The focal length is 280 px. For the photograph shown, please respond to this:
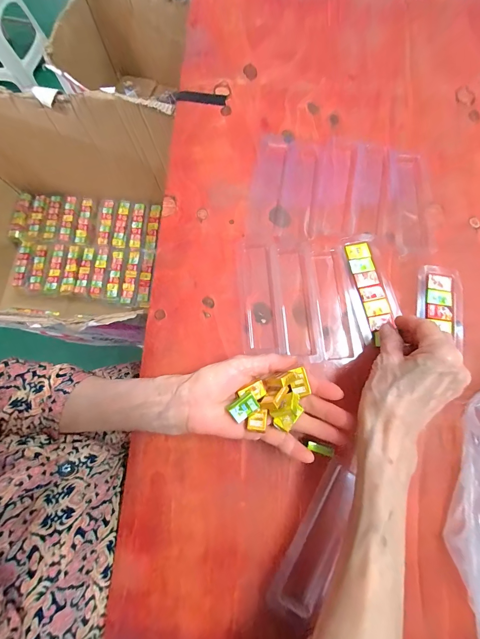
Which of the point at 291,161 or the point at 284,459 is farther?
the point at 291,161

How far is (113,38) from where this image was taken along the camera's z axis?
1.22m

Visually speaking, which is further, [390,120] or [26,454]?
[390,120]

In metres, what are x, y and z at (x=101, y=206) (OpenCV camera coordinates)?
(-0.363, -0.295, 0.732)

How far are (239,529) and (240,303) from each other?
0.23 metres

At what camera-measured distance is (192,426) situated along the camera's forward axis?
0.821 feet

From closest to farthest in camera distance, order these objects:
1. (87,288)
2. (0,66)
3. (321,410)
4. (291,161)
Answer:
(321,410) < (291,161) < (87,288) < (0,66)

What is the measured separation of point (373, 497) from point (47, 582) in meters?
0.28

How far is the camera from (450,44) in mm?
399

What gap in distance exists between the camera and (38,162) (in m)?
0.65

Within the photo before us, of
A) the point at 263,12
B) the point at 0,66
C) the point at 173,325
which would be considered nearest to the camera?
the point at 173,325

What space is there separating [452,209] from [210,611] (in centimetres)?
49.8

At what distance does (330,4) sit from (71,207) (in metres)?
0.68

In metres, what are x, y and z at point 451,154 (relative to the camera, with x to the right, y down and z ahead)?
(0.281, -0.220, 0.372)

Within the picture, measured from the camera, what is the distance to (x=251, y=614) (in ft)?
0.82

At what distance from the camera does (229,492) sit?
276 mm

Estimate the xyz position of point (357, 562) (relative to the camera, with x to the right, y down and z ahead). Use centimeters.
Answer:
(7.9, 16.4, 18.9)

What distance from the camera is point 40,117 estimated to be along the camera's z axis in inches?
21.31

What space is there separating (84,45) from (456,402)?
1844mm

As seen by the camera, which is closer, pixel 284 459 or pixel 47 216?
pixel 284 459

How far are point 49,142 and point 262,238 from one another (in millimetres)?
587

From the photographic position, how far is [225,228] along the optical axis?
0.34m

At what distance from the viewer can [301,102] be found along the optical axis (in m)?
0.41
